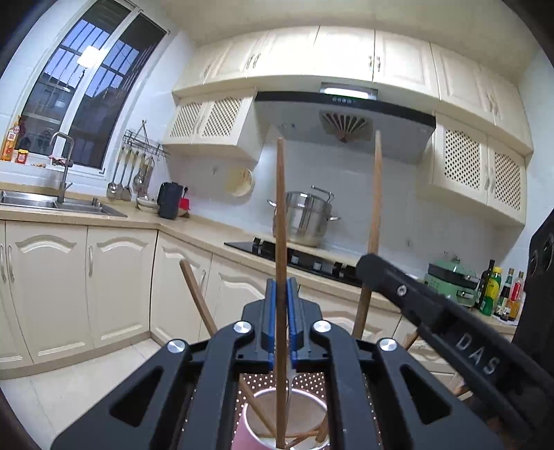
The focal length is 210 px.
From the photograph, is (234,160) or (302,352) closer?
(302,352)

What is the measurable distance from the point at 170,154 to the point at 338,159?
1.330 m

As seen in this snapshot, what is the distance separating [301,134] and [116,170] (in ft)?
4.287

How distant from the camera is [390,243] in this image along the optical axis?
3.825ft

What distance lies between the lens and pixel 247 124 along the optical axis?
121.0 centimetres

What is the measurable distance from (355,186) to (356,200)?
93mm

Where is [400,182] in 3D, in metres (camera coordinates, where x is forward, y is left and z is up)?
(1.148, -0.759, 0.308)

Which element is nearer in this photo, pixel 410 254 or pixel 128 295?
pixel 128 295

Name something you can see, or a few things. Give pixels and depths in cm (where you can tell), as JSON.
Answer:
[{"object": "wooden chopstick", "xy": [280, 242], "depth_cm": 13.5}, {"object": "pink cup", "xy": [249, 429]}]

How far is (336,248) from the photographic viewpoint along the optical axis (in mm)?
1278

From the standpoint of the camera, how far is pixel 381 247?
1.183 meters

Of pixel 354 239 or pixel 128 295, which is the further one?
pixel 354 239

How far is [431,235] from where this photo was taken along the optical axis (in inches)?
42.01

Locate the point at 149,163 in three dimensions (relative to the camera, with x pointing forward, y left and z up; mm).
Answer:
(1375, 1001, 529)

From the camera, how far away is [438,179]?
0.806 meters

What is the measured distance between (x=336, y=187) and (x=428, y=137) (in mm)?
662

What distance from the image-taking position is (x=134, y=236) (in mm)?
893

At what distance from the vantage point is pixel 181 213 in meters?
1.541
